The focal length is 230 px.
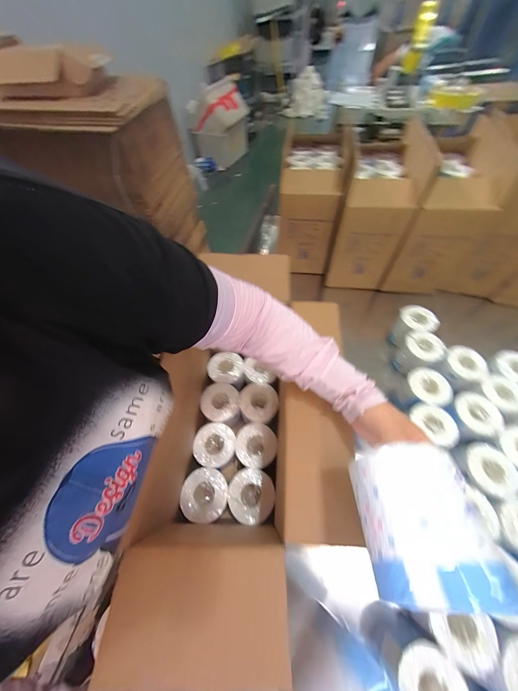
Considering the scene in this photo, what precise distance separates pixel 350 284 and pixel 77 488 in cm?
98.2

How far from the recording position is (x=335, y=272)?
2.994ft

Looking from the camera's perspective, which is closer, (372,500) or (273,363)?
(372,500)

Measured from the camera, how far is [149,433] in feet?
0.675

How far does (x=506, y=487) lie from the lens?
473 millimetres

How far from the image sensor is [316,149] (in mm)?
871

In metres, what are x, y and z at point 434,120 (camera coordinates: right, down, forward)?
(1.088, -1.389, 1.421)

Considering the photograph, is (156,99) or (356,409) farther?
(156,99)

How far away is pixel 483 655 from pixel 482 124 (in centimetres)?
125.8

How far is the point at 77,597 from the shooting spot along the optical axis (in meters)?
0.178

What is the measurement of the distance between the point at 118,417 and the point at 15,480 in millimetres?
71

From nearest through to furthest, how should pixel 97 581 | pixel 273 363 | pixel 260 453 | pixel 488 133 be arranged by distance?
pixel 97 581 → pixel 273 363 → pixel 260 453 → pixel 488 133

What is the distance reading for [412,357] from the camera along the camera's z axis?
26.57 inches

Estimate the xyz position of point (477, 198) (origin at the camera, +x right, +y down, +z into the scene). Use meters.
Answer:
(0.664, -0.447, 0.700)

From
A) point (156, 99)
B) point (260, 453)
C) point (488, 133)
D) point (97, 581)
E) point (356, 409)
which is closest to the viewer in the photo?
point (97, 581)

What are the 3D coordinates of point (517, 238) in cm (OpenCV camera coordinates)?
(77.6, -32.1, 69.0)

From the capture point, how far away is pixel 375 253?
0.807 meters

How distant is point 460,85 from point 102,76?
2.284 meters

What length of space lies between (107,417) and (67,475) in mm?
50

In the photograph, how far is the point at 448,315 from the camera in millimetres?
1016

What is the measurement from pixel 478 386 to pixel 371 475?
62.4 cm

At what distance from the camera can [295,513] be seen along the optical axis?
29.9cm

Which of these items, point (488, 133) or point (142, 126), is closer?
point (488, 133)
